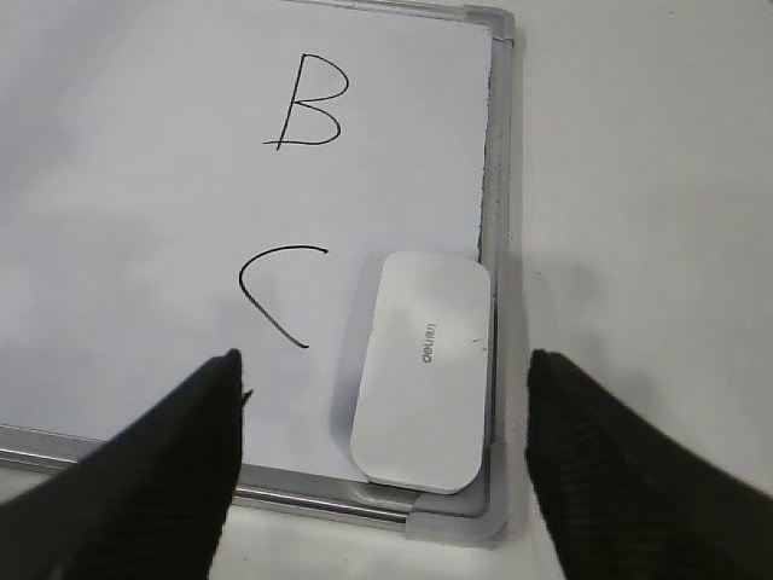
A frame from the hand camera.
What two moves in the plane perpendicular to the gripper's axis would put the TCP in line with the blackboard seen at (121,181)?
16.8 centimeters to the left, 3.9 centimeters down
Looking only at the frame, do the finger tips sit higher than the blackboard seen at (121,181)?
no
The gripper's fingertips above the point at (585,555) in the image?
yes
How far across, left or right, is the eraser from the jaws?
2.2 centimeters to the right
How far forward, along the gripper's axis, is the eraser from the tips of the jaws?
14.3 centimeters
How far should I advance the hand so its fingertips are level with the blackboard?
28.9 centimeters
